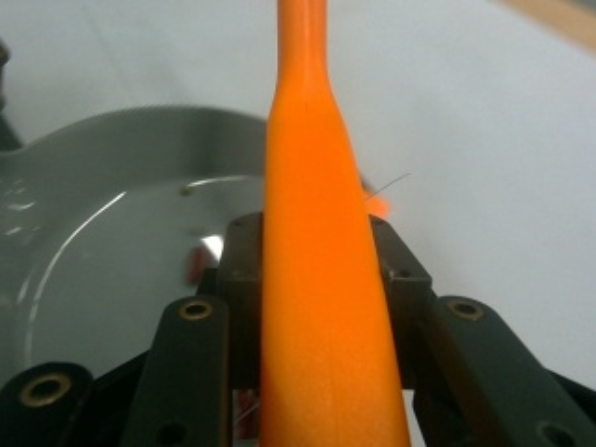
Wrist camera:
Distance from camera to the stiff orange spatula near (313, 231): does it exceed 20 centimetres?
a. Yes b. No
b. No
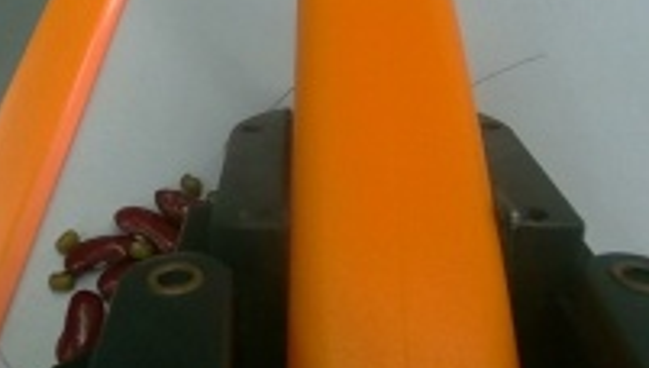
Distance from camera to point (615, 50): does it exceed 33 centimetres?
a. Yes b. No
b. No
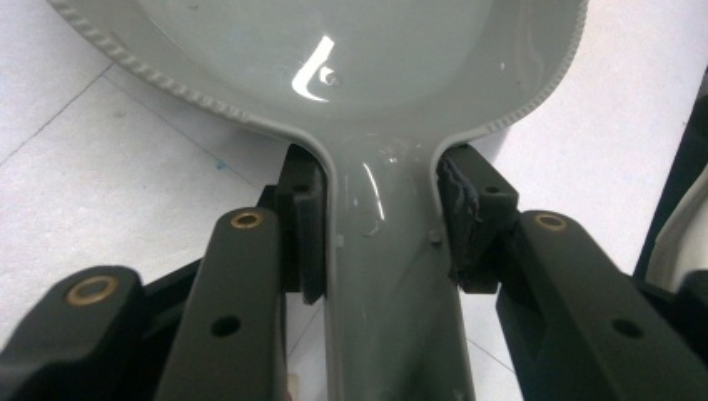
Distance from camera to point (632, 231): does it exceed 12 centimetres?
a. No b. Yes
b. Yes
